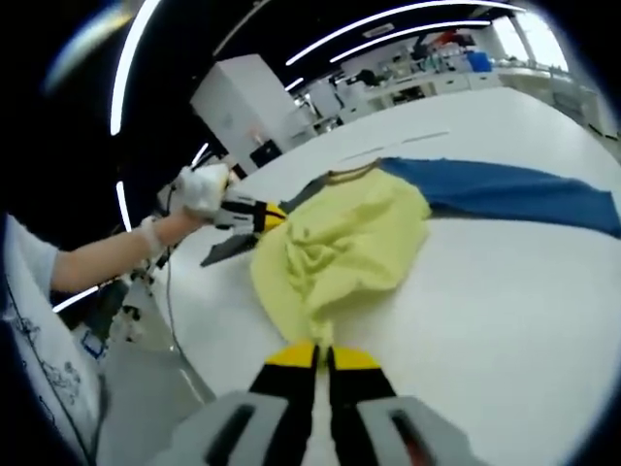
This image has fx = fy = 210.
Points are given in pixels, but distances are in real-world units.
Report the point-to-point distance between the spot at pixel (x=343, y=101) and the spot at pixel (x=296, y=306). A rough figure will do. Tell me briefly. approx 95 inches
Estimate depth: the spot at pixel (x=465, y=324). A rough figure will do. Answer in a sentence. Its depth is about 5 inches.
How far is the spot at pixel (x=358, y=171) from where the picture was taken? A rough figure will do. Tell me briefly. About 15 inches.
